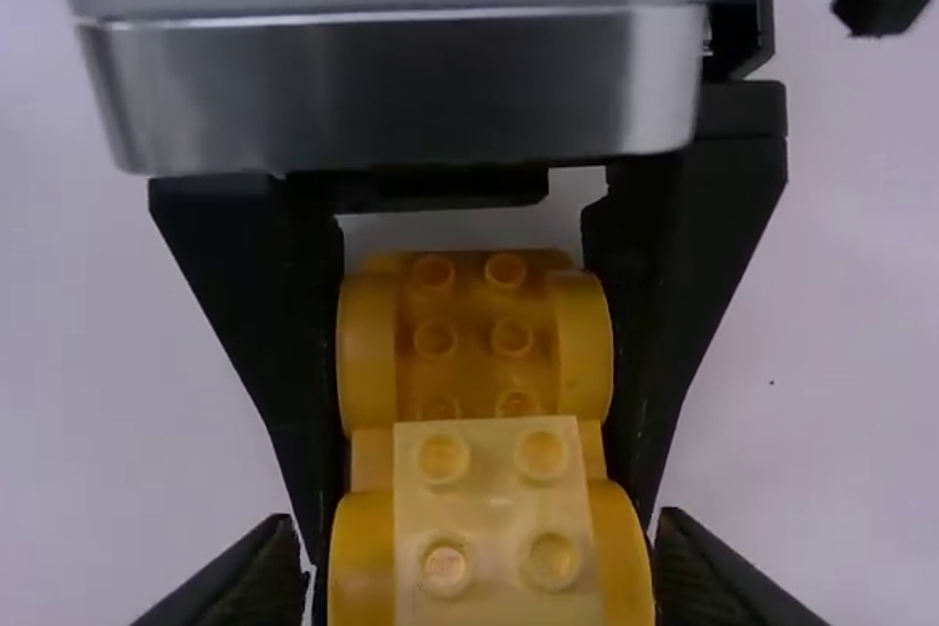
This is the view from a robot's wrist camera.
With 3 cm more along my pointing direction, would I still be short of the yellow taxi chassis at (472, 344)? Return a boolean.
true

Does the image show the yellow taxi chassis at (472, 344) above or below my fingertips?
above

